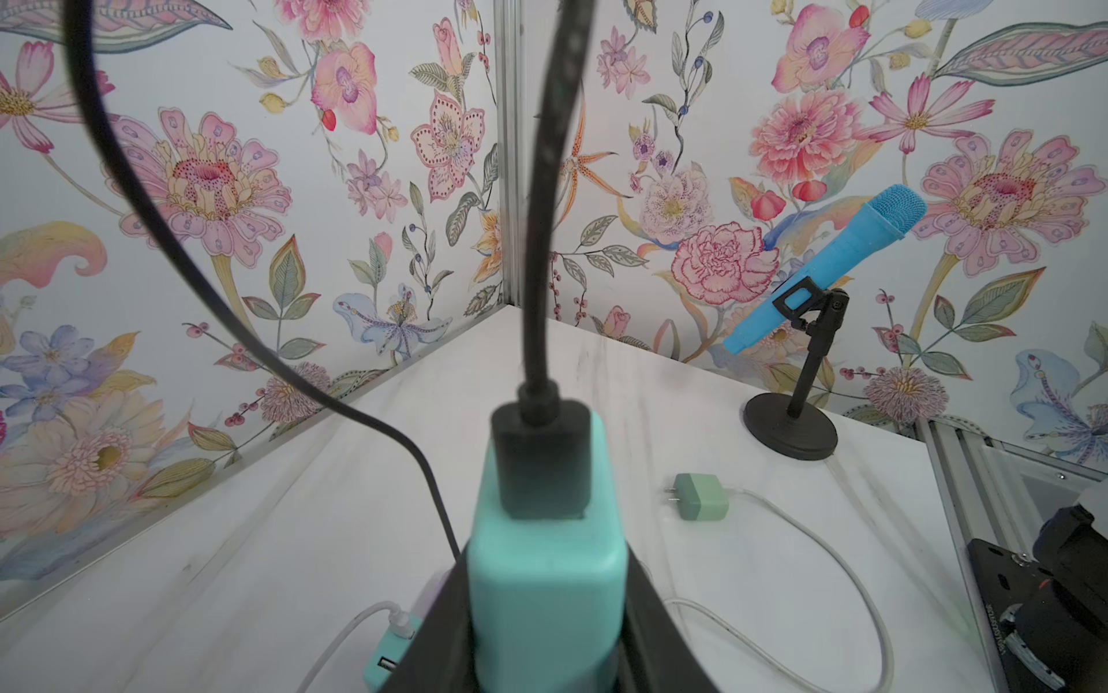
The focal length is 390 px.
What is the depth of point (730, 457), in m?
0.491
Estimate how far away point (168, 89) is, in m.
0.359
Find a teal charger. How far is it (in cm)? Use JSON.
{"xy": [548, 569], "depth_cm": 6.3}
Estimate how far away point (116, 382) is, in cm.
37.8
